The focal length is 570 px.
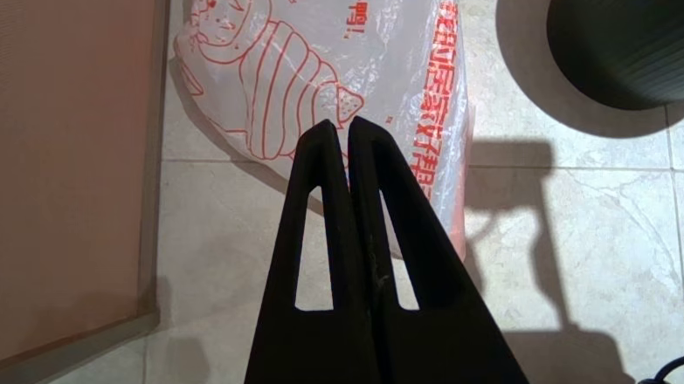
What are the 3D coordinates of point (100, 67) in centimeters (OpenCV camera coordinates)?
(-20.9, -10.7, 46.6)

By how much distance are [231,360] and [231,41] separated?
35.2cm

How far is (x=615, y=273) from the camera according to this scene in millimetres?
696

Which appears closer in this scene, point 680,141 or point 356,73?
point 356,73

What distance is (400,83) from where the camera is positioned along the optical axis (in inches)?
22.62

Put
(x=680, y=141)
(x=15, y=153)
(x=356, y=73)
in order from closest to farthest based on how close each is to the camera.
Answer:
1. (x=15, y=153)
2. (x=356, y=73)
3. (x=680, y=141)

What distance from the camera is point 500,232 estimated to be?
27.07 inches

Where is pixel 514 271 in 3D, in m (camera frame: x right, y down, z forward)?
(0.193, 0.091, 0.684)

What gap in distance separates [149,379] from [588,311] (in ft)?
1.653

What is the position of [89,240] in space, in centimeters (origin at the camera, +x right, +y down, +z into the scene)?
(-21.2, 4.0, 45.8)

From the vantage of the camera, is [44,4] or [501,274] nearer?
[44,4]

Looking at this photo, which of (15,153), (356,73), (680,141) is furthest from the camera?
(680,141)

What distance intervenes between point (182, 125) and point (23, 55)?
33.1cm

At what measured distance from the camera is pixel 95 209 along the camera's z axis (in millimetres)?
468

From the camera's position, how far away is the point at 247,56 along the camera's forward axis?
1.765 feet

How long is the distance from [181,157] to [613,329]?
538 millimetres

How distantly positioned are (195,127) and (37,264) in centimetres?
32.4

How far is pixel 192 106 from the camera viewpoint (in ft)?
2.204

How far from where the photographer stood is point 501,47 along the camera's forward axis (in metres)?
0.718

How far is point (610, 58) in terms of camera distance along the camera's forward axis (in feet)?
2.033

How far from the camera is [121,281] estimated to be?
53.7 cm

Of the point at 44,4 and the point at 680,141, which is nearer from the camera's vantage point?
the point at 44,4

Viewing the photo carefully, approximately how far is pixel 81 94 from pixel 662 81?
1.854 ft
